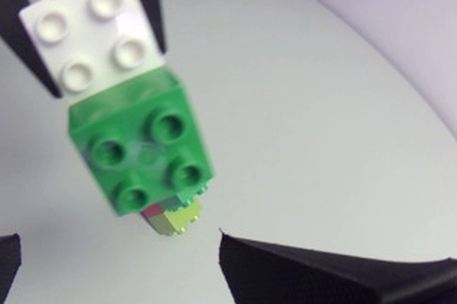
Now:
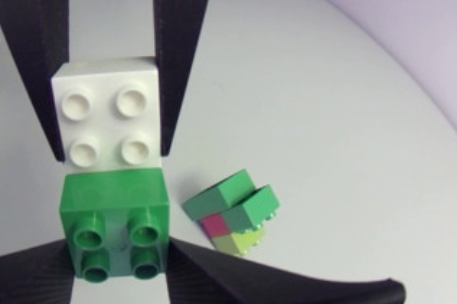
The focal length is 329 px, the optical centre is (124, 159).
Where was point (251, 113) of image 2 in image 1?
[188, 87]
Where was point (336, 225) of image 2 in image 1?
[287, 194]
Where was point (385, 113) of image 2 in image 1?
[336, 75]
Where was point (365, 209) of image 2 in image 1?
[318, 175]
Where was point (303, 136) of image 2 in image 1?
[246, 105]
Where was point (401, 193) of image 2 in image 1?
[358, 156]
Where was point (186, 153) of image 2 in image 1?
hidden
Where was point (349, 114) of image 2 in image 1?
[296, 79]
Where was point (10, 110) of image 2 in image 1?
out of view
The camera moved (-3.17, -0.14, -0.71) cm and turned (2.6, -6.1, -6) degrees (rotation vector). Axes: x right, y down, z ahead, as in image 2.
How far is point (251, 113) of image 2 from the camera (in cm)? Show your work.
Match in image 1: (188, 87)
Lens distortion: too large to triangulate
Depth by eye ≈ 38.3 cm
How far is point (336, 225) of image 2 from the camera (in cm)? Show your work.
Match in image 1: (287, 194)
Lens distortion: too large to triangulate
Depth by eye ≈ 28.7 cm
